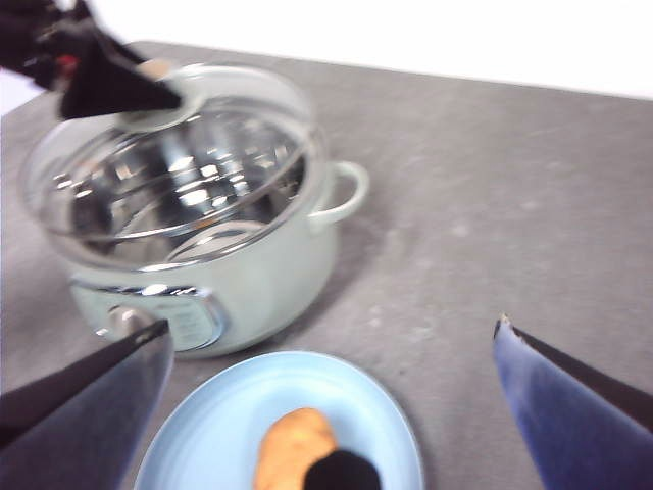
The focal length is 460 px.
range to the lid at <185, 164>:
481 millimetres.
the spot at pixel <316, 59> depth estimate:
820 millimetres.
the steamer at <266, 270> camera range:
352 millimetres.
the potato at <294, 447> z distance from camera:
299 millimetres.
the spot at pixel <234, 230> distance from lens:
494 millimetres.
